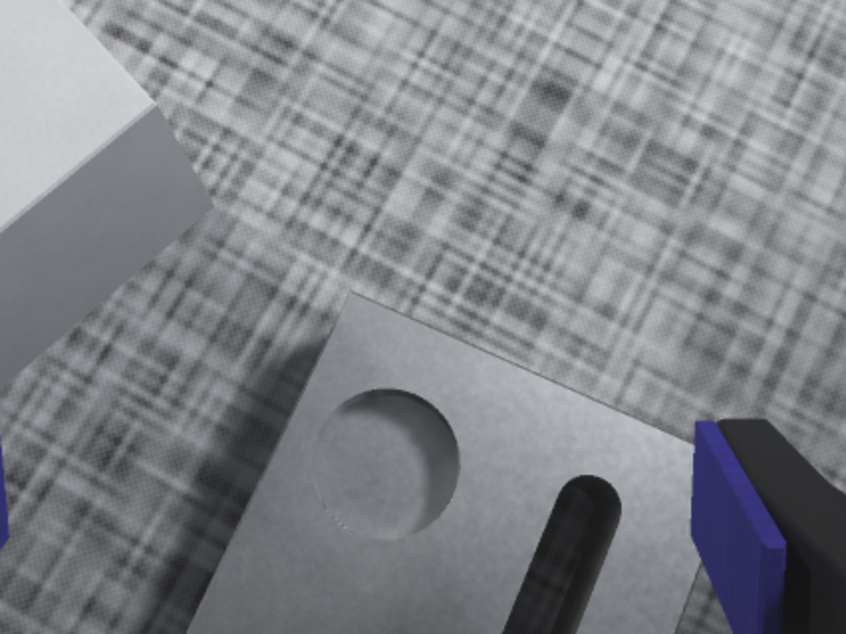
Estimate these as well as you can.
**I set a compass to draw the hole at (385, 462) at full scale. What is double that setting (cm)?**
2.4

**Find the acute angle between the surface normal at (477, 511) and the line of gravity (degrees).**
0

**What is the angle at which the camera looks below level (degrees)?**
79

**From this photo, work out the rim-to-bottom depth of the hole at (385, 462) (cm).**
0.9

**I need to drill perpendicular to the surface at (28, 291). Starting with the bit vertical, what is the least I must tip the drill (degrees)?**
90

